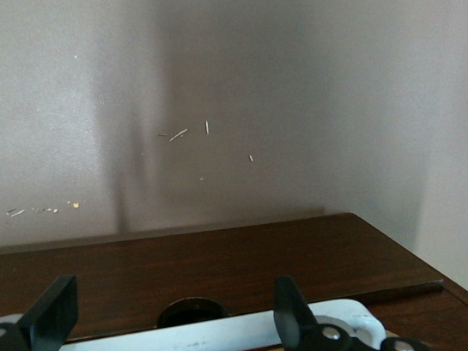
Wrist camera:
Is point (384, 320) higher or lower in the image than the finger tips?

Lower.

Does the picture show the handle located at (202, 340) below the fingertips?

Yes.

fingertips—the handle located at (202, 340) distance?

0.035 m.

